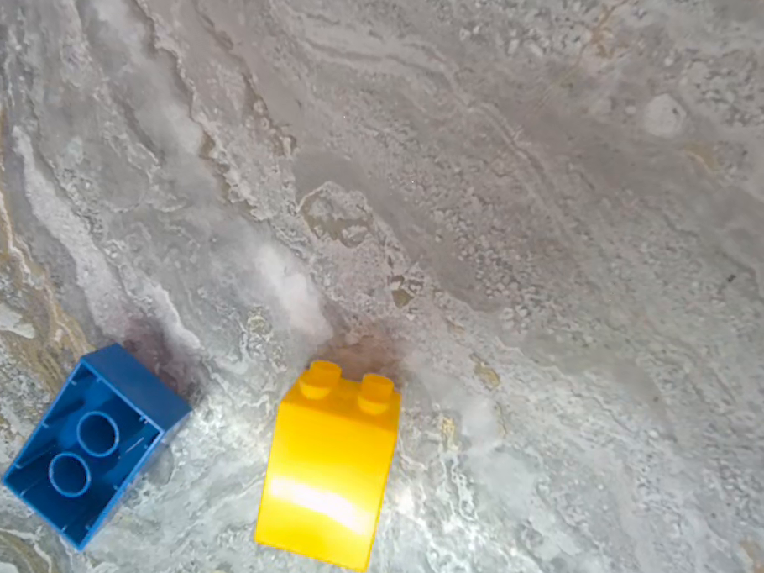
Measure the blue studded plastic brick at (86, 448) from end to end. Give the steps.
Physical size ≈ 5.2 cm
Edge pixels: (37, 512), (147, 370)
Size in the image = √((147 − 37)² + (512 − 370)²) = 180 px
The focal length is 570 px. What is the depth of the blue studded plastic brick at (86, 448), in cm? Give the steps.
Depth = focal length × physical size / size in the image = 570 × 5.2 / 180 = 16.5 cm
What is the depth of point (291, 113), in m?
0.167
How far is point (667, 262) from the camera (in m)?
0.160
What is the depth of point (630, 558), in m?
0.175
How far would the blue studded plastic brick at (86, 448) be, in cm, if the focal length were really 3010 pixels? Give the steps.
Depth = focal length × physical size / size in the image = 3010 × 5.2 / 180 = 87.0 cm
